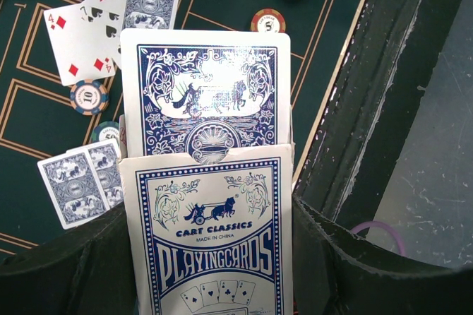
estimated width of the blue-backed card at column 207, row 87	6 centimetres
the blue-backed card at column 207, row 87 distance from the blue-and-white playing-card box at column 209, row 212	5 centimetres
